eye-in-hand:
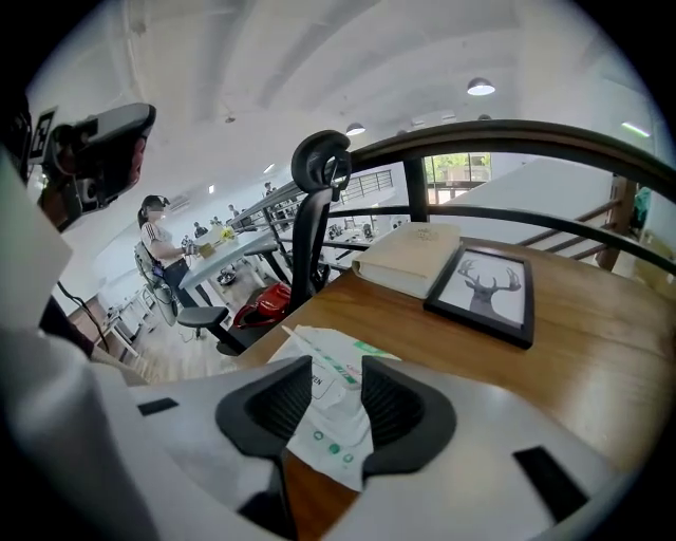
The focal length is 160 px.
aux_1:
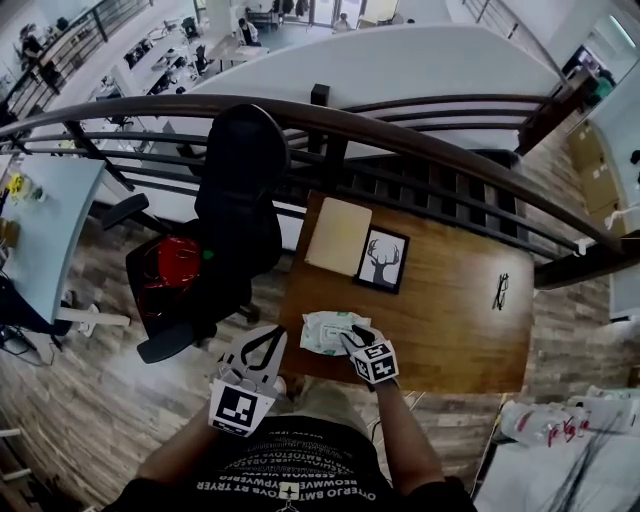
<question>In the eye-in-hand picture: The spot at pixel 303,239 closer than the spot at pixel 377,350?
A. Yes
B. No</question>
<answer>B</answer>
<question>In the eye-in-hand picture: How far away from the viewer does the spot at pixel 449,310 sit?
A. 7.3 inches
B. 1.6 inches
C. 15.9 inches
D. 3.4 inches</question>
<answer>A</answer>
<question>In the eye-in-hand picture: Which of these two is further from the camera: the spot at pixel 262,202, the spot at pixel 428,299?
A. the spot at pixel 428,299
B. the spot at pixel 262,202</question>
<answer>B</answer>
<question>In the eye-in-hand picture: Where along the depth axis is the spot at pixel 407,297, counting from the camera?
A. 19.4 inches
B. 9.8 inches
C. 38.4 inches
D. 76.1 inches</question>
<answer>B</answer>
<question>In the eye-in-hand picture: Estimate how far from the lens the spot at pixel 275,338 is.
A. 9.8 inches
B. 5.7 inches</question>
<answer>A</answer>
